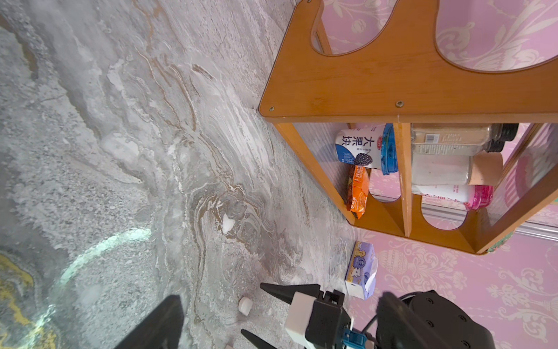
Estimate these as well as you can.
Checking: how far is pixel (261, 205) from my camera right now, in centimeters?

30.9 cm

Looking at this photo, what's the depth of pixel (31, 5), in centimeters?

12.0 cm

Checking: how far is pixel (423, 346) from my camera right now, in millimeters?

67 mm

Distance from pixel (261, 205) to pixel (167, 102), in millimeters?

166 mm

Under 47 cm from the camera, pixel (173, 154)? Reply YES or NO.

YES

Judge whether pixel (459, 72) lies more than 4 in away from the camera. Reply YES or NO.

YES

